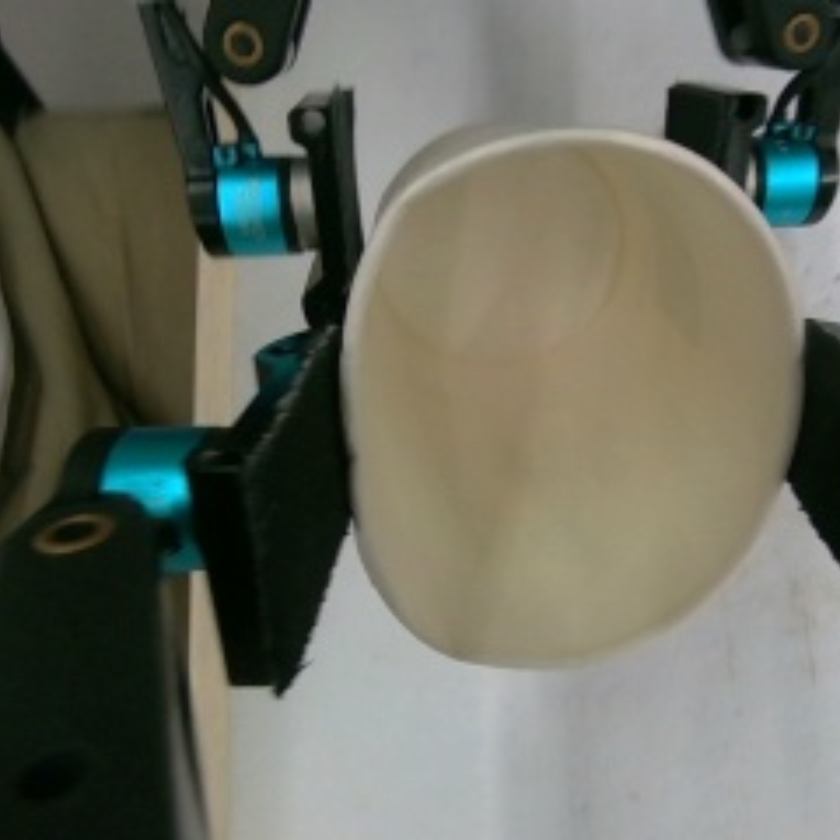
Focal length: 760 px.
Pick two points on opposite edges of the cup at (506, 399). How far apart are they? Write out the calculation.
Real size ≈ 5.8 cm
Endpoints: (344, 399), (799, 399)
Size in pixels = 799 - 344 = 455 px
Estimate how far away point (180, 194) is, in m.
0.349
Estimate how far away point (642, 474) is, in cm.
11.9
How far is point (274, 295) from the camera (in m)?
0.239
